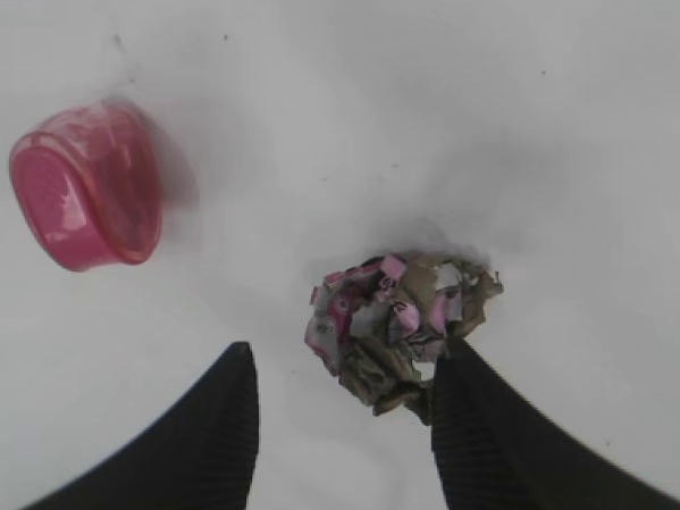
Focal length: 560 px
Identify whichever of point [344, 477] and the crumpled paper ball @ [396, 318] lies farther from the camera.
Point [344, 477] lies farther out.

Identify whichever of the pink pencil sharpener @ [87, 198] and point [284, 310] lies farther from the camera.
Point [284, 310] lies farther out.

Identify whichever of point [392, 108] and point [525, 433] lies farther from the camera.
Point [392, 108] lies farther out.

Identify whichever of point [268, 420] and point [455, 123] lies farther from the camera.
Point [268, 420] lies farther out.

Point [330, 36] is less than 9 centimeters from camera, true?
nope

